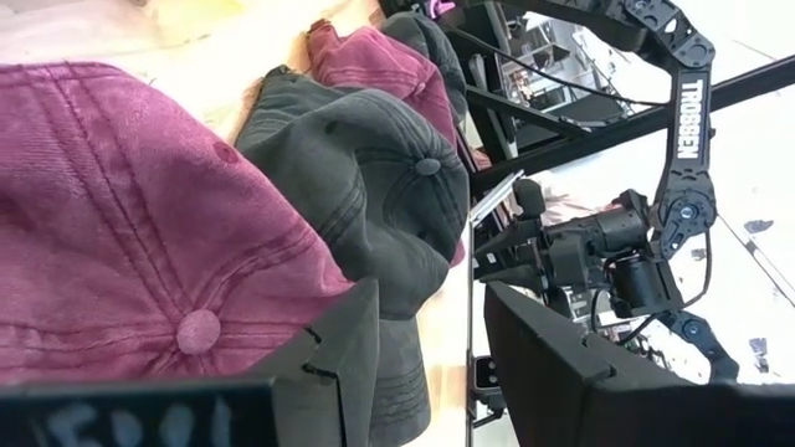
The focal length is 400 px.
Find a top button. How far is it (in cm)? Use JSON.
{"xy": [200, 324], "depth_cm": 14.0}
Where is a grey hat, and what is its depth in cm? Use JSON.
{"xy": [406, 26], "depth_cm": 44.2}
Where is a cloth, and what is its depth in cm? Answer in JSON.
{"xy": [357, 160], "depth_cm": 22.9}
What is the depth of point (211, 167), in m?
0.12
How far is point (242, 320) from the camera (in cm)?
15.6
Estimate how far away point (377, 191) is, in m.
0.25
